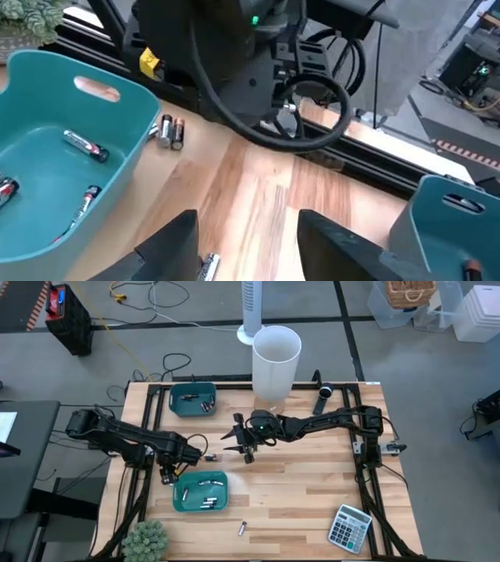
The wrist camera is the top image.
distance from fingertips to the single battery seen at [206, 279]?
15.9 cm
